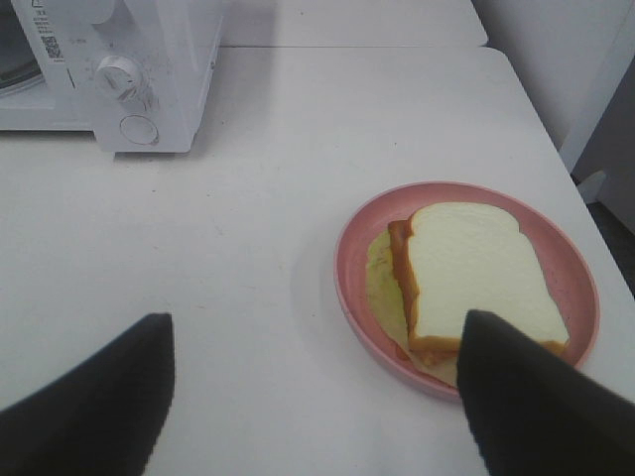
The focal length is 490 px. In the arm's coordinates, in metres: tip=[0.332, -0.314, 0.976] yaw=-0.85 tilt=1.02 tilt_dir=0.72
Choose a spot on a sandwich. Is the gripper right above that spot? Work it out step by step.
Sandwich: at (476, 274)
Where the gripper would land: below the image
Gap right in the image ~ 0.125 m
Gap up in the image ~ 0.142 m
Image right, in the arm's axes = (cos(yaw), sin(yaw)) = (cos(-0.85), sin(-0.85)) = (0.660, -0.751)
Image up, in the arm's axes = (-sin(yaw), cos(yaw)) = (0.751, 0.660)
Move = gap right * image right + gap up * image up = 0.125 * (0.660, -0.751) + 0.142 * (0.751, 0.660) = (0.189, 0.000) m
Goal = tip + move = (0.332, -0.314) + (0.189, 0.000) = (0.521, -0.314) m
Distance to move = sqrt(0.189**2 + 0.000**2) = 0.189 m
Lined up (within 0.02 m)? 0.189 >= 0.02, so no
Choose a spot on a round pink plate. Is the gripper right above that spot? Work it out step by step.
Round pink plate: at (348, 249)
Where the gripper would land: below the image
Gap right in the image ~ 0.035 m
Gap up in the image ~ 0.189 m
Image right, in the arm's axes = (cos(yaw), sin(yaw)) = (cos(-0.85), sin(-0.85)) = (0.660, -0.751)
Image up, in the arm's axes = (-sin(yaw), cos(yaw)) = (0.751, 0.660)
Move = gap right * image right + gap up * image up = 0.035 * (0.660, -0.751) + 0.189 * (0.751, 0.660) = (0.165, 0.098) m
Goal = tip + move = (0.332, -0.314) + (0.165, 0.098) = (0.497, -0.216) m
Distance to move = sqrt(0.165**2 + 0.098**2) = 0.192 m
Lined up (within 0.02 m)? 0.192 >= 0.02, so no
